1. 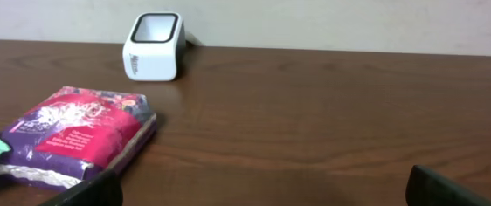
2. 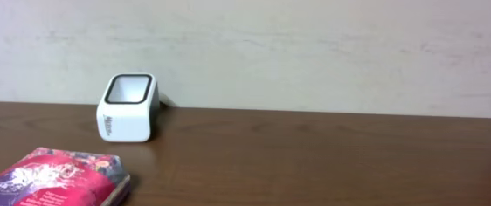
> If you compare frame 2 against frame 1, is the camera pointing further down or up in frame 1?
down
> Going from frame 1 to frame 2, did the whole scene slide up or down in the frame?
down
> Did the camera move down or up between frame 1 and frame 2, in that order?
up
